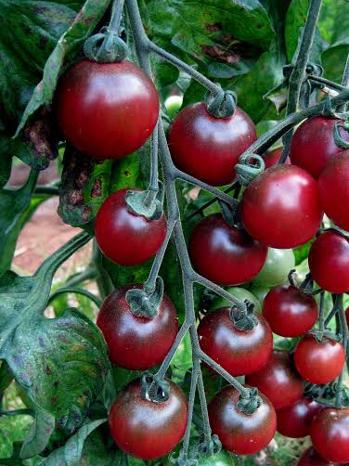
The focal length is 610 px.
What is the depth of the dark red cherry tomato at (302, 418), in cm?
31.3
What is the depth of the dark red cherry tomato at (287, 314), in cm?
27.5
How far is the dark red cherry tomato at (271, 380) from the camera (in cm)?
28.5
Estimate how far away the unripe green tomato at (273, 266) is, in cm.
32.1
